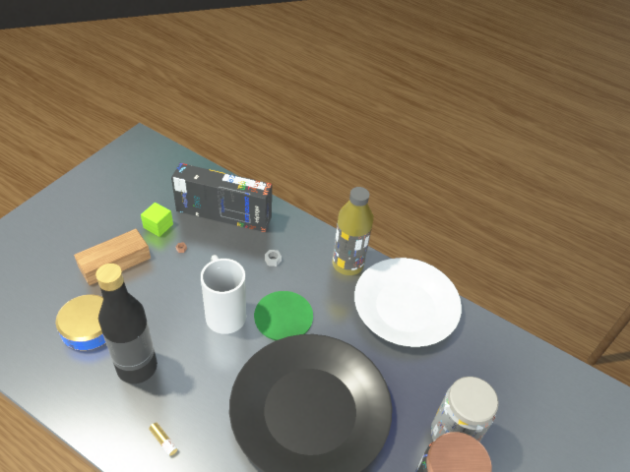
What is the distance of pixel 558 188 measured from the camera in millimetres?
2610

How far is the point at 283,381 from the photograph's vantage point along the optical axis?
3.107 ft

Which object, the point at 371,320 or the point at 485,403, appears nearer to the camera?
the point at 485,403

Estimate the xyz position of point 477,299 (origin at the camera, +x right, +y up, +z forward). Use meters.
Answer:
(0.577, -0.225, 2.204)

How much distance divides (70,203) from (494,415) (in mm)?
820

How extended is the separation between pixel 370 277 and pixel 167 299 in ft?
1.116

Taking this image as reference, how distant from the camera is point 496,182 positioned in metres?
2.609

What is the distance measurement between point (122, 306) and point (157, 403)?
0.186 meters

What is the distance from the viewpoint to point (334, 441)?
35.05 inches

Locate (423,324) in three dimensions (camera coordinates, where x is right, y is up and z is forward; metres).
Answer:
(0.180, -0.145, 1.030)

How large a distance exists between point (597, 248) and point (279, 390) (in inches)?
73.58

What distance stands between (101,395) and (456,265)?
161.8 centimetres

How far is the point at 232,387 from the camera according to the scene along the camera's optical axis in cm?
91.3

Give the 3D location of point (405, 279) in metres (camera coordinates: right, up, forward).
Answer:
(0.157, -0.076, 1.085)

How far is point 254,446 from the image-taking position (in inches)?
34.06

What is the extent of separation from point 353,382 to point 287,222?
1.130ft

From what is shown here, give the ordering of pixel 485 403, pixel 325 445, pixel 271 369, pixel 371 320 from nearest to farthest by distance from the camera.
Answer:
1. pixel 485 403
2. pixel 325 445
3. pixel 271 369
4. pixel 371 320

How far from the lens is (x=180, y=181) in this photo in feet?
3.606

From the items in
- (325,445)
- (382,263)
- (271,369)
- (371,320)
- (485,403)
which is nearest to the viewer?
(485,403)

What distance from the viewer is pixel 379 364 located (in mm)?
980

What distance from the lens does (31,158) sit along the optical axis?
2.520m

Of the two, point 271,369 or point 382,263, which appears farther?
point 382,263

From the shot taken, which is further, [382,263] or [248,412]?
[382,263]
